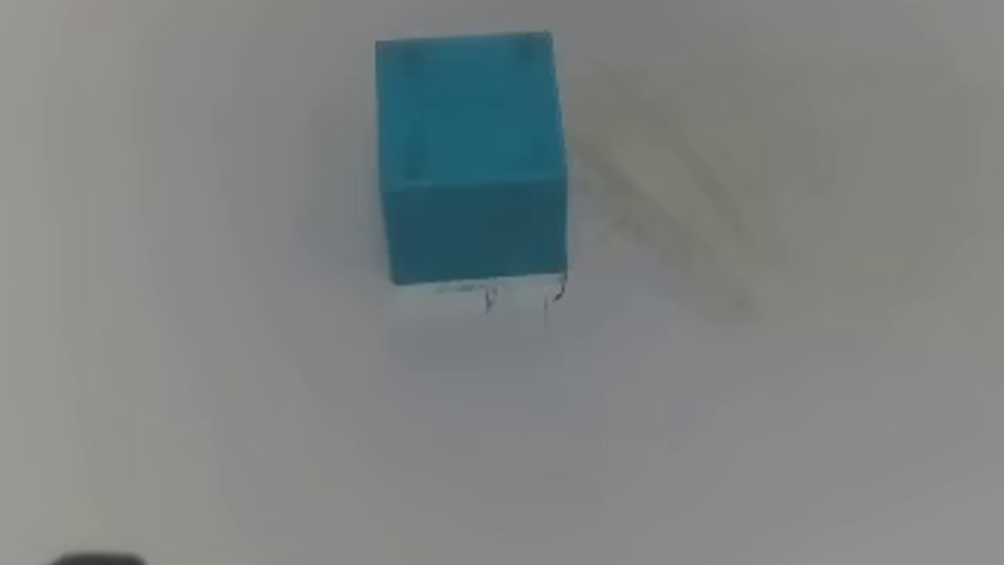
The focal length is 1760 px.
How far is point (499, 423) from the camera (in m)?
0.373
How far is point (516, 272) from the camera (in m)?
0.390
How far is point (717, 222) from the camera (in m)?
0.404
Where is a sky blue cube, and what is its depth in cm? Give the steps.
Position in the image: (469, 109)
Endpoints: (465, 39), (479, 277)
Size in the image = √((479 - 465)² + (277 - 39)²) = 238 px
Real size ≈ 5.2 cm
Depth = focal length · real size / size in the image = 1760 · 5.2 / 238 = 38.5 cm
